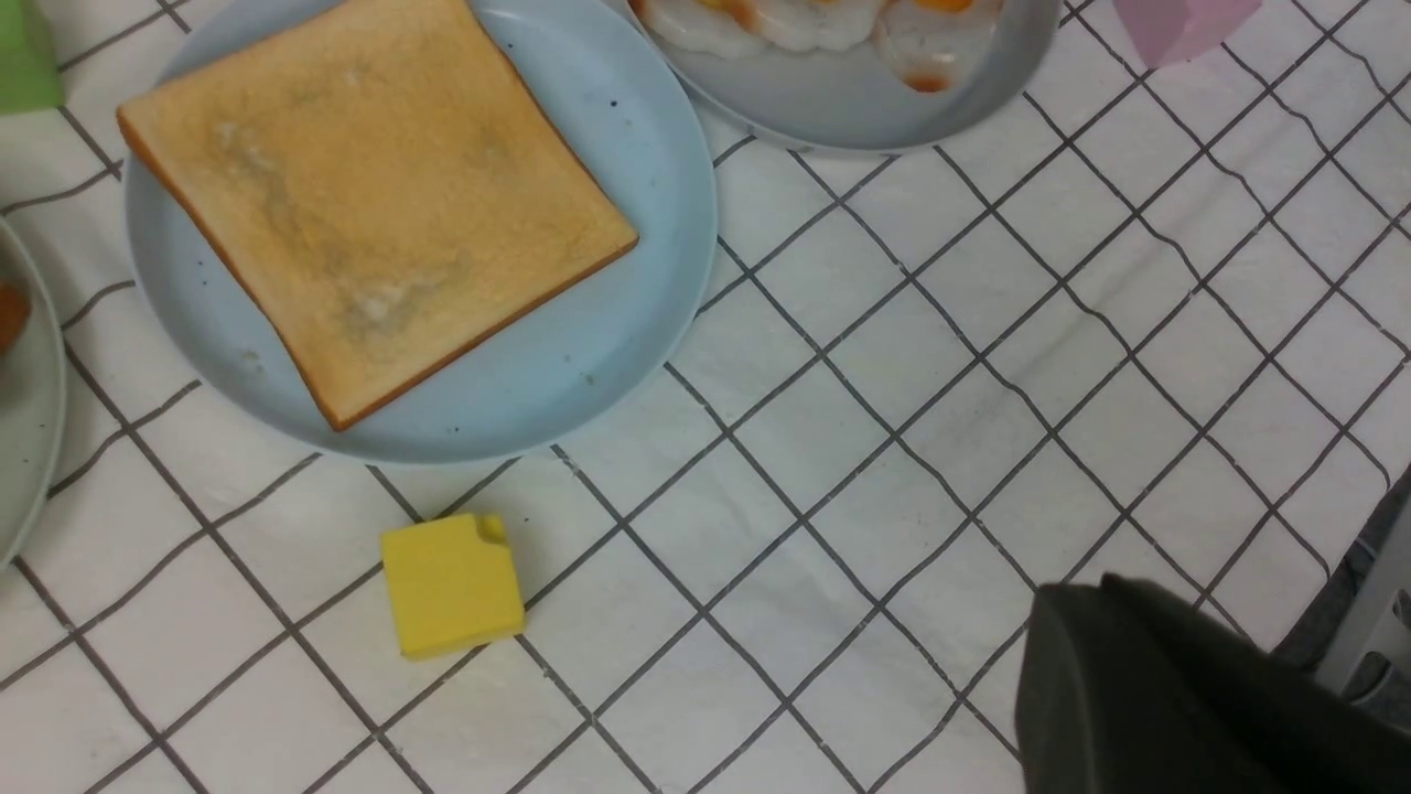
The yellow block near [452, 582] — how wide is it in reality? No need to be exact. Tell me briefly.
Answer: Probably around 35 millimeters.
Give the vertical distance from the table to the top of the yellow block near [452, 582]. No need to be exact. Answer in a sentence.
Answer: It reaches 34 millimeters.
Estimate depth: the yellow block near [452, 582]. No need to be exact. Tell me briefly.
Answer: Looks like 285 millimeters.
